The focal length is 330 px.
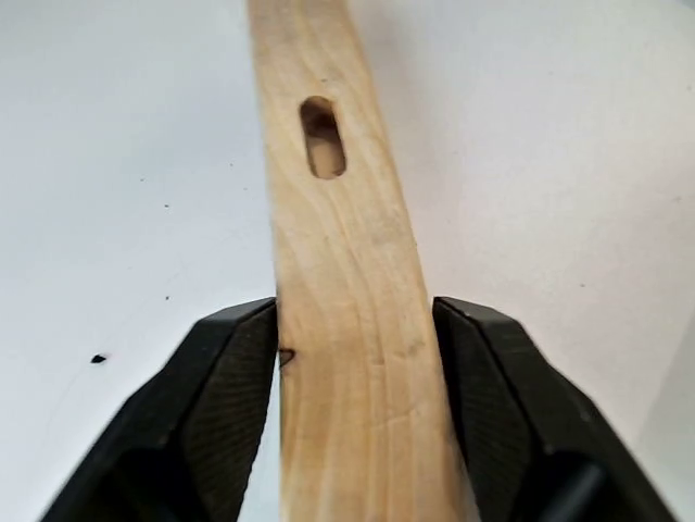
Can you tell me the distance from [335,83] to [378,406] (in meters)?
0.099

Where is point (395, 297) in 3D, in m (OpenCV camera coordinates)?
(0.011, 0.004, 0.086)

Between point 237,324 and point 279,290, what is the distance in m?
0.017

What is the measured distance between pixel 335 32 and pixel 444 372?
115 mm

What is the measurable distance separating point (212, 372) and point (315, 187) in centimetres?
5.9

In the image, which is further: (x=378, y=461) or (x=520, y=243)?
(x=520, y=243)

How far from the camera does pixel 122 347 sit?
0.115 m

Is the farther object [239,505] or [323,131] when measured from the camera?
[323,131]

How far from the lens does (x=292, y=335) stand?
83 mm

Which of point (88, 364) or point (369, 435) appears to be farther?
point (88, 364)

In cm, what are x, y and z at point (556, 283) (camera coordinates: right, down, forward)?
(6.6, 0.0, 10.7)

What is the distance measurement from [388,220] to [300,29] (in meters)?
0.076

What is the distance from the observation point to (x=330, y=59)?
110 millimetres

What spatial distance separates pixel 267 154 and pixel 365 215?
0.036 meters

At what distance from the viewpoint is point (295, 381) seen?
8.0 centimetres

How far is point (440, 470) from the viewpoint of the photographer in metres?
0.072

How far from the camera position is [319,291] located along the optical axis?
0.086 m

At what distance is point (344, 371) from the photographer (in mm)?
80

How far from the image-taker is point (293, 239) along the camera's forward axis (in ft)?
0.302

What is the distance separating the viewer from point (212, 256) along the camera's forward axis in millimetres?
119

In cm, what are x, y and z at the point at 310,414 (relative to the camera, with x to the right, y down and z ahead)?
(-1.0, 3.1, 7.7)
